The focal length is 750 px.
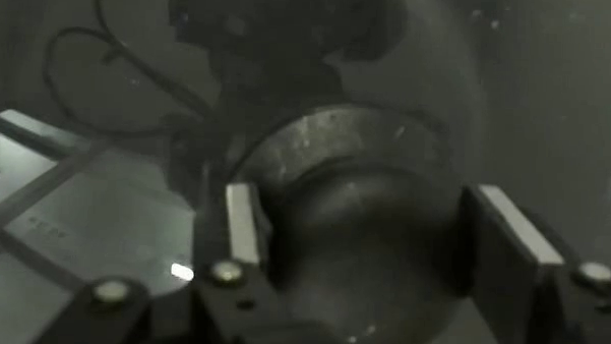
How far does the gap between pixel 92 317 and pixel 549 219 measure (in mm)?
141

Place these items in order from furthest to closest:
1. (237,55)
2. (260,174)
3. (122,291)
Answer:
(237,55) > (260,174) > (122,291)

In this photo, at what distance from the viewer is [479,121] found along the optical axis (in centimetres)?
19.7

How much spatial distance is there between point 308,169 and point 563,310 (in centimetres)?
5.7

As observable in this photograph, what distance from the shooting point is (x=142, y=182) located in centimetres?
19.5

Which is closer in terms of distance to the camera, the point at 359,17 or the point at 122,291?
the point at 122,291

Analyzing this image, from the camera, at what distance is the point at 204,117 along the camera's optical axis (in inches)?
7.49

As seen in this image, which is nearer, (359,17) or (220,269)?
(220,269)

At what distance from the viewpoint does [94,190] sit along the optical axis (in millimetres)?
195

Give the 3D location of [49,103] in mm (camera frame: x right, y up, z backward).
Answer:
(-66, 18, -186)

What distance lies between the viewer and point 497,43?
0.635 ft

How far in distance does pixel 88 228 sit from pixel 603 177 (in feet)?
0.46

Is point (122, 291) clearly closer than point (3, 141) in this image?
Yes

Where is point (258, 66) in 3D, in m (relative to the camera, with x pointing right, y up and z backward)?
(-0.012, 0.026, -0.186)

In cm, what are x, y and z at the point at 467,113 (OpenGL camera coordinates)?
(4.1, 1.5, -19.6)

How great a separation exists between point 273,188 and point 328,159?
0.043 feet

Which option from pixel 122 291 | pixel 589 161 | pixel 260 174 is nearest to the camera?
pixel 122 291

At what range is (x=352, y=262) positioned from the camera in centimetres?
15.1

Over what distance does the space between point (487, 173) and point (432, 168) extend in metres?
0.04

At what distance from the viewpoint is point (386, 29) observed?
187mm

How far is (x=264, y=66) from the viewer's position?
7.34 inches

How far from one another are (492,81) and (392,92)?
0.03 m

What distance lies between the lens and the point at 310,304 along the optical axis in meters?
0.15
